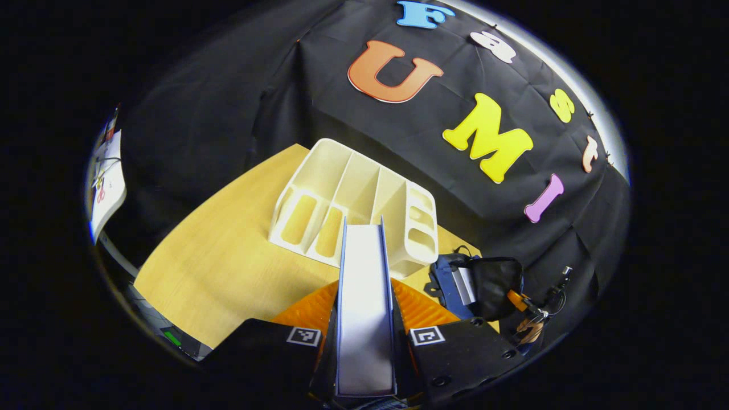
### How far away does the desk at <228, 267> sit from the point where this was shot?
23.5 cm

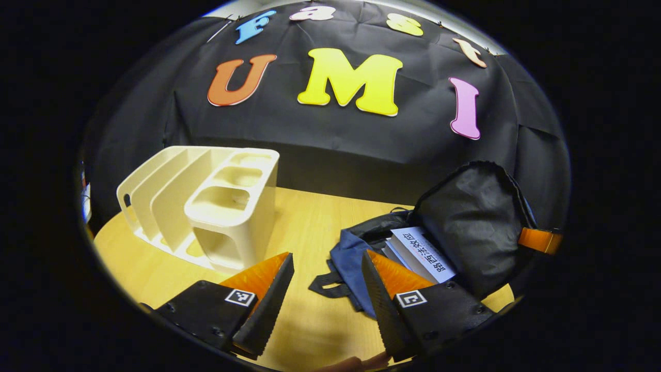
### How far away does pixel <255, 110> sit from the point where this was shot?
48.4 cm

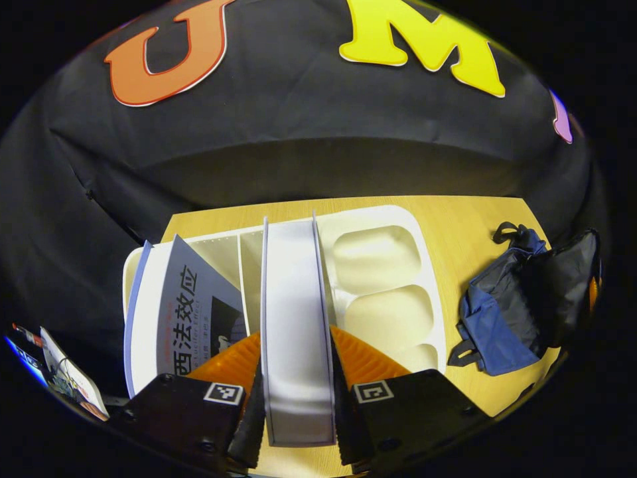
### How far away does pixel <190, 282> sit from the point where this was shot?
13.3 cm

